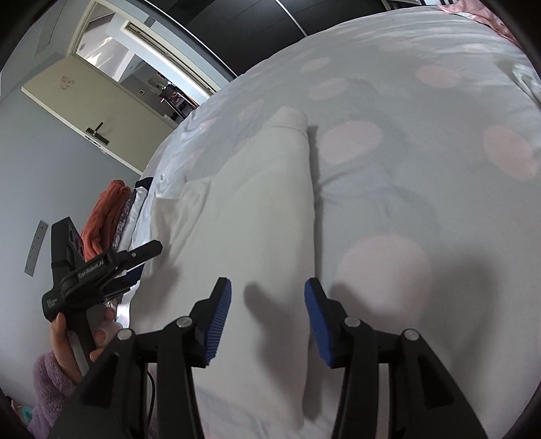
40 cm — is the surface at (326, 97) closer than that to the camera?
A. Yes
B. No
A
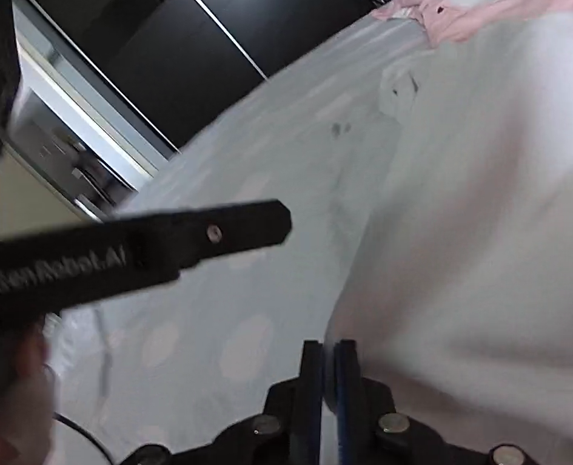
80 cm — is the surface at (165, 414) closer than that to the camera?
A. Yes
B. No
A
